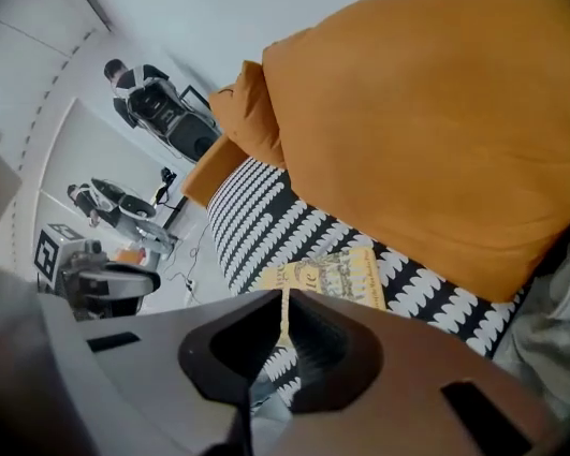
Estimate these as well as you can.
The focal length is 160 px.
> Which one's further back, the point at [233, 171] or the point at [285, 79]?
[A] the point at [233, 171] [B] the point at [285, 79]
A
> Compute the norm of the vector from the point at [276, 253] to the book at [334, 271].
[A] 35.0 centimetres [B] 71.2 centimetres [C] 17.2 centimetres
C
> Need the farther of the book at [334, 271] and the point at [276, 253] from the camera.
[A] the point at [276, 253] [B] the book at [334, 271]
A
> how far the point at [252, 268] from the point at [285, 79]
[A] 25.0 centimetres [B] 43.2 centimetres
B
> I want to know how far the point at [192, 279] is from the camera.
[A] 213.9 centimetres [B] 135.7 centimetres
B
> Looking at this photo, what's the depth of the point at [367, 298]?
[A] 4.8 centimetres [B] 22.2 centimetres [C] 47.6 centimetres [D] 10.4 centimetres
B
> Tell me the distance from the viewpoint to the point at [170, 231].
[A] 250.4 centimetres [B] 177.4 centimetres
A
